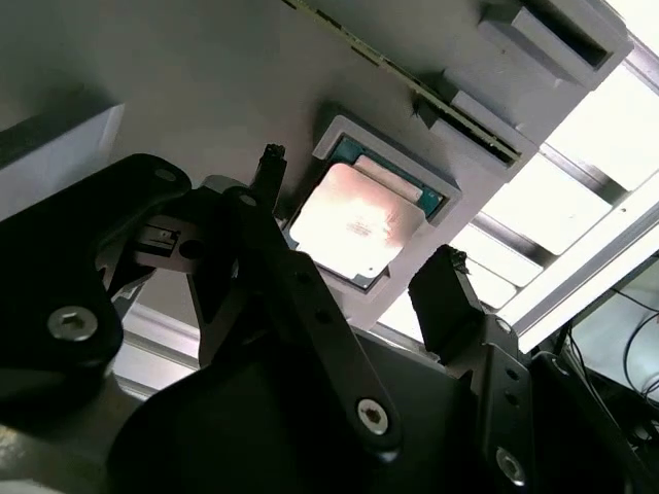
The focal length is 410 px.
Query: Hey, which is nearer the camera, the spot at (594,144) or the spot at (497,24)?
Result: The spot at (497,24).
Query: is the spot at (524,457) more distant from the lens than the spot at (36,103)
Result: Nope.
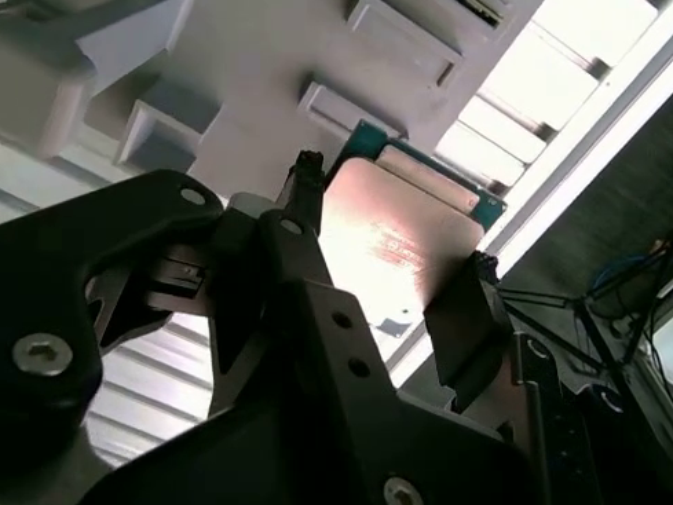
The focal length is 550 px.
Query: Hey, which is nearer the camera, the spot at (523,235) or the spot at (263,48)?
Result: The spot at (263,48).
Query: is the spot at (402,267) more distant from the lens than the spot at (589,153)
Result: Nope.
